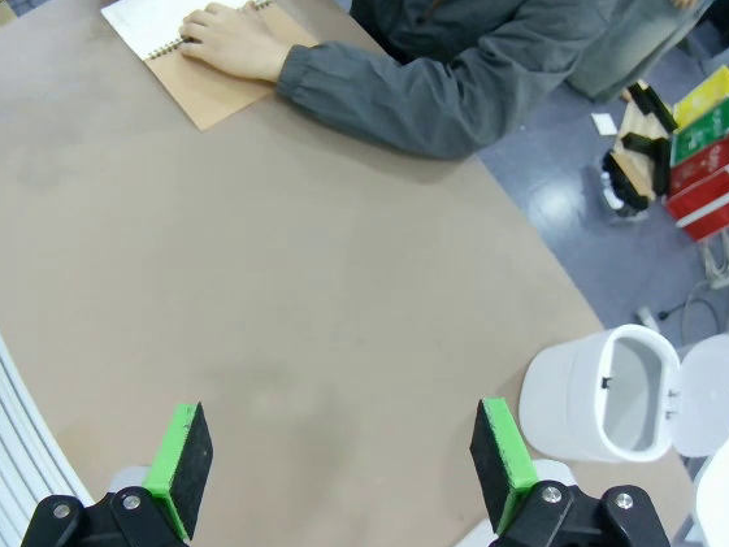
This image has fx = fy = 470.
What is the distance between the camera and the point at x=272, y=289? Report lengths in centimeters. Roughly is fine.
It's about 48 centimeters away.
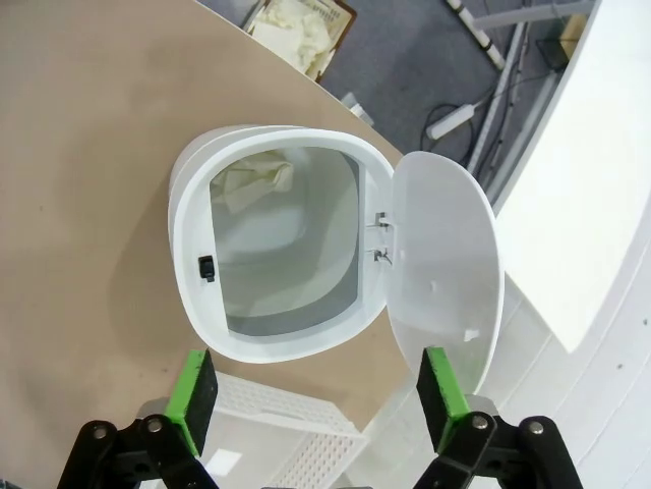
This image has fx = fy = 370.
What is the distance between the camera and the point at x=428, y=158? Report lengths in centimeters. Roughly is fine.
It's about 15 centimeters away.
